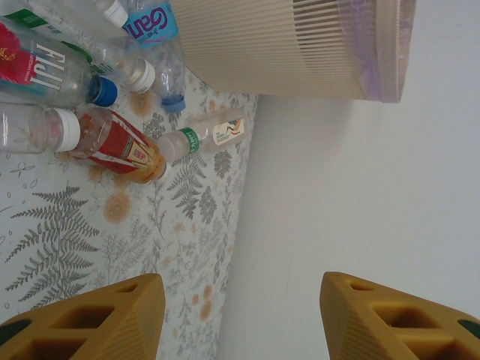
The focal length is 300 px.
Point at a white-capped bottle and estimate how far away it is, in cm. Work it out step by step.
Pixel: (214, 131)
Edge pixels: (197, 117), (207, 152)
Size in the image = sqrt((207 - 197)**2 + (152 - 117)**2) = 36 px
Physical size ~ 6.0 cm
Depth = focal length * physical size / size in the image = 300 * 6.0 / 36 = 50.0 cm
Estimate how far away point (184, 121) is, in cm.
48.1
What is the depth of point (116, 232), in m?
0.392
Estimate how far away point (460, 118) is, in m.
0.548
